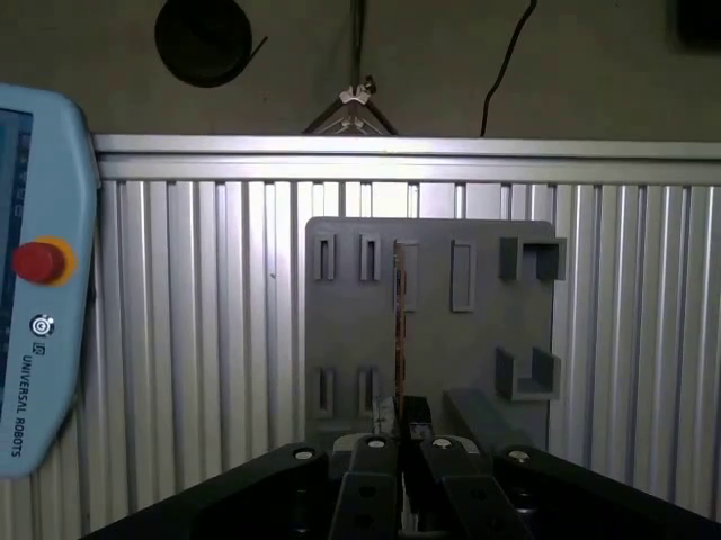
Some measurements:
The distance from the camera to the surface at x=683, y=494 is 15.7 inches.
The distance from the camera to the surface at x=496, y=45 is 46.8 inches.
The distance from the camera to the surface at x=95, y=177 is 13.2 inches.
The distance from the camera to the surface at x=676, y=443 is 15.5 inches.
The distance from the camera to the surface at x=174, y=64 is 44.3 inches.
